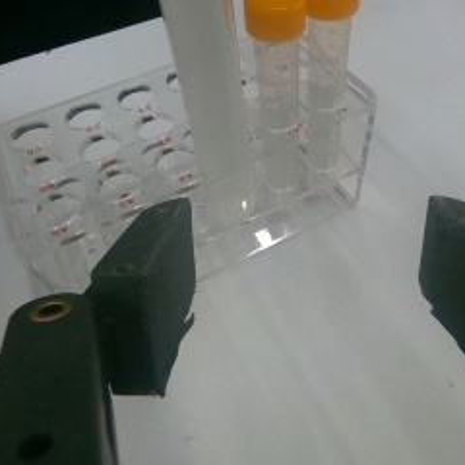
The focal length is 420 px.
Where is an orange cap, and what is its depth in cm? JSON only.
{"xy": [266, 24], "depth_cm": 13.6}
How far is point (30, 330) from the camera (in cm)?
6.5
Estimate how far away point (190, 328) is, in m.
0.20
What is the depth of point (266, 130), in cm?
17.7
